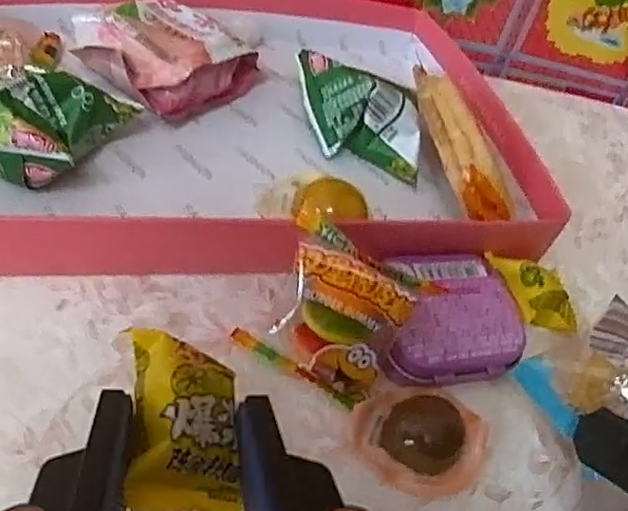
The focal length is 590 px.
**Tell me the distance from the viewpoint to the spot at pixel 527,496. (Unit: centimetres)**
17.5cm, roughly.

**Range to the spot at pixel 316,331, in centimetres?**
Estimated at 17.2cm.

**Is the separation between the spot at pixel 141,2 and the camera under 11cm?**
No

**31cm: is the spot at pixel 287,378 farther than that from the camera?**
No

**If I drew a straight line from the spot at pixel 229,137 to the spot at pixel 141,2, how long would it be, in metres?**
It comes to 0.079m.

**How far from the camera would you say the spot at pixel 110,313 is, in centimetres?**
17.5cm from the camera.

